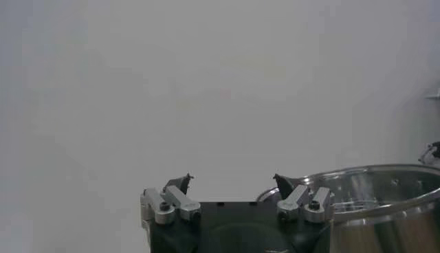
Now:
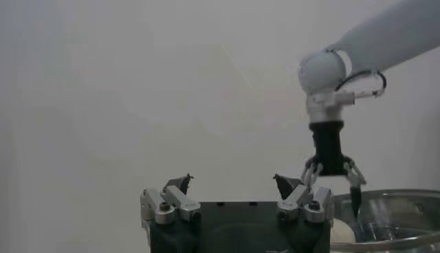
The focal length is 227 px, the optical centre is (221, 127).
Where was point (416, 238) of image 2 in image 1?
[389, 205]
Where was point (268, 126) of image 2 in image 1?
[255, 107]
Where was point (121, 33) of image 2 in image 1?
[100, 8]
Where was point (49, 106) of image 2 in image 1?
[26, 87]
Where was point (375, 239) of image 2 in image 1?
[353, 209]
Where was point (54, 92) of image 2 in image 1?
[30, 72]
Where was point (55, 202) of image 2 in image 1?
[38, 186]
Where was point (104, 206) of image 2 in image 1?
[90, 189]
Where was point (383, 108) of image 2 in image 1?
[367, 88]
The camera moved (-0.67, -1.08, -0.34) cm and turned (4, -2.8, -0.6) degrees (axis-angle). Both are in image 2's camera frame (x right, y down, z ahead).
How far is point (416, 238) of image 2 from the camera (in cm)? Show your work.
Match in image 1: (389, 205)
Lens distortion: small
Corrected for the turn = (389, 205) rotated by (-4, 2.8, 0.6) degrees = (411, 229)
Disparity in y = 229 - 238 = -9 px, too small to triangulate
Estimated depth ≈ 24.0 cm
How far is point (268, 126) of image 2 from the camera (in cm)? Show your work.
Match in image 1: (255, 107)
Lens distortion: small
Corrected for the turn = (255, 107) rotated by (-4, 2.8, 0.6) degrees = (266, 123)
Disparity in y = 123 - 126 = -3 px, too small to triangulate
Estimated depth ≈ 74.5 cm
